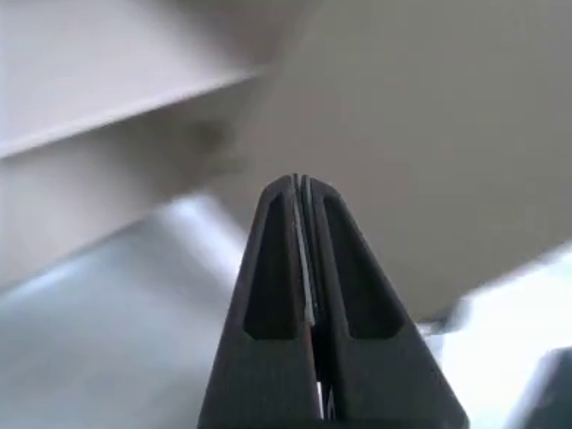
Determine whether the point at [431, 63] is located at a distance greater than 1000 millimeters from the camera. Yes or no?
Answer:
no
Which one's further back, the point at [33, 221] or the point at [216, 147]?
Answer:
the point at [216, 147]
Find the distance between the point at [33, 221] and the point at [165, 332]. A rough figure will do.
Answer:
around 279 millimeters
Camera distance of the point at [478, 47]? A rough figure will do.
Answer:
around 523 millimeters
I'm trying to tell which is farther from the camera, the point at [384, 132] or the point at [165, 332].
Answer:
the point at [165, 332]
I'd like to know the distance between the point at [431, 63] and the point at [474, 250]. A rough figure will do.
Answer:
around 252 millimeters
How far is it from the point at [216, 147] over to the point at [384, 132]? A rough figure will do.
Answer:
around 297 millimeters
